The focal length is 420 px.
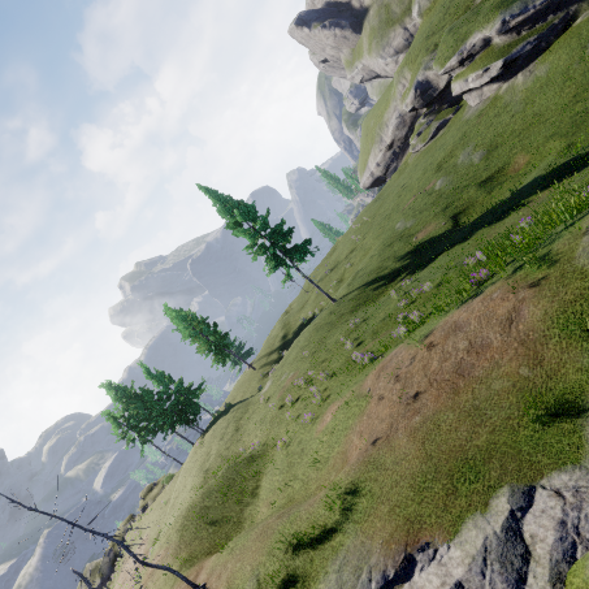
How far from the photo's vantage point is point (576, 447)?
30.0 ft

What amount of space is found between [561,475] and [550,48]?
38599 millimetres

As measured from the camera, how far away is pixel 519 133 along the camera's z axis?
35.0 metres

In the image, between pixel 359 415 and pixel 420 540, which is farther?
pixel 359 415

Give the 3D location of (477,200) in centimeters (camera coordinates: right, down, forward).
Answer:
(1321, -666, 3329)

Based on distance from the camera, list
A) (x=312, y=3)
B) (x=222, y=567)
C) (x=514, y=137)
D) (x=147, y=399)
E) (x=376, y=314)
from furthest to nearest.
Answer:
1. (x=312, y=3)
2. (x=147, y=399)
3. (x=514, y=137)
4. (x=376, y=314)
5. (x=222, y=567)

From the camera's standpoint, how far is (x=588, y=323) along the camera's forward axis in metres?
10.3

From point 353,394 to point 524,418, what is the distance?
23.8 ft

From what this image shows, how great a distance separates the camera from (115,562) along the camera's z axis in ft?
169

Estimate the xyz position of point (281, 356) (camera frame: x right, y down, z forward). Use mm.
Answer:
(-1675, 7163, 46184)

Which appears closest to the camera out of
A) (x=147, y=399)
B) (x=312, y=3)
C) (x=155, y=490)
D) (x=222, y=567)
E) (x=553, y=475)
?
(x=553, y=475)

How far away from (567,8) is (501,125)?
8.97 m

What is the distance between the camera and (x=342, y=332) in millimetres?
29222

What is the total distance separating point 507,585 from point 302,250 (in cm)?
2919

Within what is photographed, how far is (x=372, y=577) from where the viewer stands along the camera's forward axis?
379 inches

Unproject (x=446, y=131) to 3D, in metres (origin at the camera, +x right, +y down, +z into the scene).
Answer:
(15.41, -16.59, 47.31)

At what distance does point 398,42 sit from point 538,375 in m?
66.8

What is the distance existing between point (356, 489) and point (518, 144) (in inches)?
1214

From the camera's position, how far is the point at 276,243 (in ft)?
116

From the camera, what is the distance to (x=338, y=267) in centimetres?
4957

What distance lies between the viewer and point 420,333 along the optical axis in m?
16.9

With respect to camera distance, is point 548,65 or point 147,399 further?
point 147,399

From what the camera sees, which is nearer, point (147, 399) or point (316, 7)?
point (147, 399)
